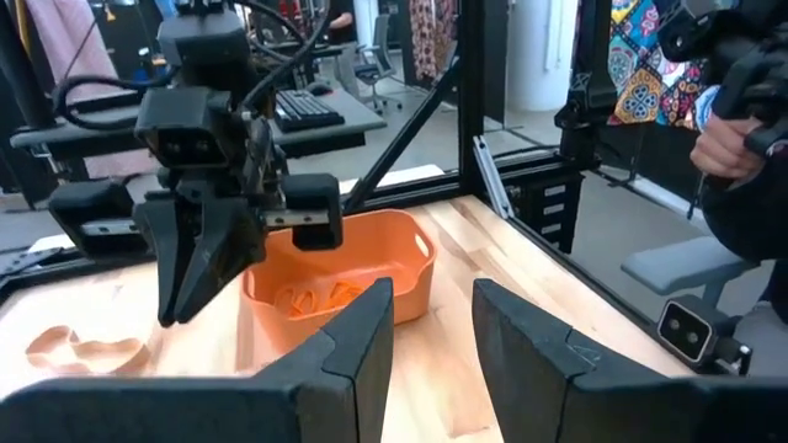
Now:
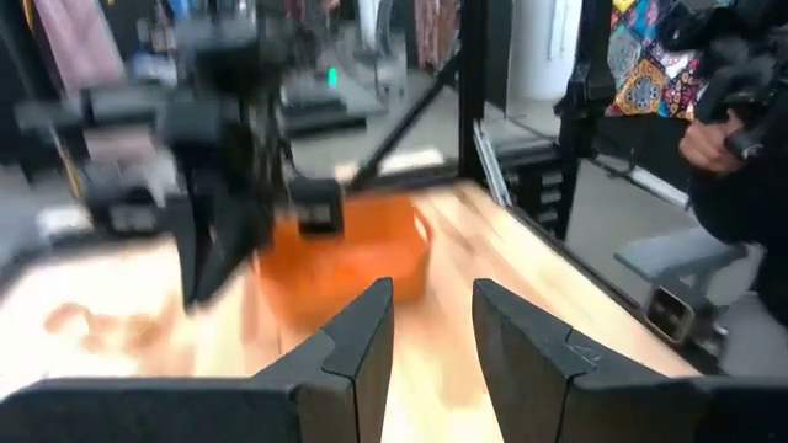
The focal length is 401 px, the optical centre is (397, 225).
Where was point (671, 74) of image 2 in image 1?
[668, 82]
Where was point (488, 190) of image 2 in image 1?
[489, 202]
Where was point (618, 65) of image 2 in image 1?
[616, 74]
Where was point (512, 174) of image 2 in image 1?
[514, 185]
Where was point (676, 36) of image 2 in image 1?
[679, 42]
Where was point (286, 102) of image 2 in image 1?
[282, 114]
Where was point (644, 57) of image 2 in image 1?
[641, 66]
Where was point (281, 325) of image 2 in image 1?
[277, 350]
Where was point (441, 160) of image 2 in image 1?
[441, 172]
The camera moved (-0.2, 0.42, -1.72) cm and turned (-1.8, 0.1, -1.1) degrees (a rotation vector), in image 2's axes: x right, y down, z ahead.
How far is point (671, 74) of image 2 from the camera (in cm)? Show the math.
Same point in image 1: (668, 82)
Lens distortion: small
With the camera's turn undone = (668, 82) rotated by (1.8, -0.1, 1.1) degrees = (673, 73)
Disparity in x = 673 - 671 = 2 px, too small to triangulate
Estimated depth ≈ 218.1 cm
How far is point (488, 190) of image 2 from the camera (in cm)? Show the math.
Same point in image 1: (489, 202)
Lens distortion: small
With the camera's turn undone = (489, 202) rotated by (1.8, -0.1, 1.1) degrees = (489, 191)
Disparity in x = 489 - 488 = 1 px, too small to triangulate
Estimated depth ≈ 71.3 cm
